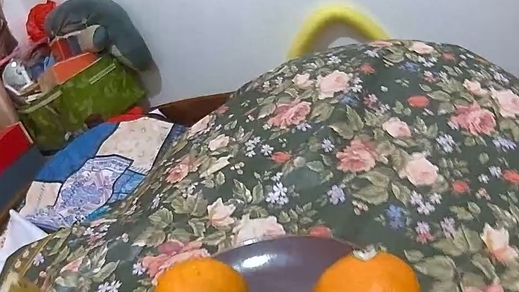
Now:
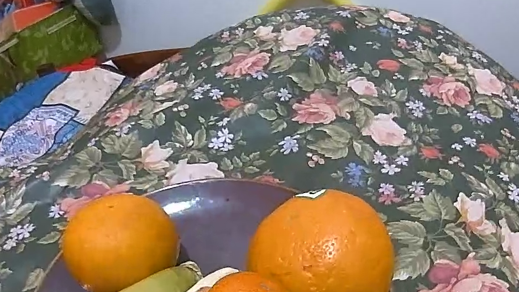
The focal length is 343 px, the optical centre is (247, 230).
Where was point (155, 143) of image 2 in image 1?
[219, 201]
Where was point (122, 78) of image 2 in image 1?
[170, 126]
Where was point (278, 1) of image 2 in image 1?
[307, 33]
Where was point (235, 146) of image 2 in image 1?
[290, 199]
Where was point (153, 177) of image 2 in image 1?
[221, 233]
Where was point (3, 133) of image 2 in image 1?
[61, 185]
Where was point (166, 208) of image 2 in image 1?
[239, 266]
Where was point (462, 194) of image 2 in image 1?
[487, 225]
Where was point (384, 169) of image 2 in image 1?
[420, 208]
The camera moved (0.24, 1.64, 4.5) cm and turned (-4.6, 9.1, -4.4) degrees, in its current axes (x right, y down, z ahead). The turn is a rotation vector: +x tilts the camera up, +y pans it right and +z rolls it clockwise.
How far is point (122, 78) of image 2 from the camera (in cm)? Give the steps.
Match in image 1: (170, 126)
Lens distortion: too large to triangulate
Depth ~ 79.8 cm
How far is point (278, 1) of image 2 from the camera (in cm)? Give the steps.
Match in image 1: (307, 33)
Lens distortion: too large to triangulate
Depth ~ 107.6 cm
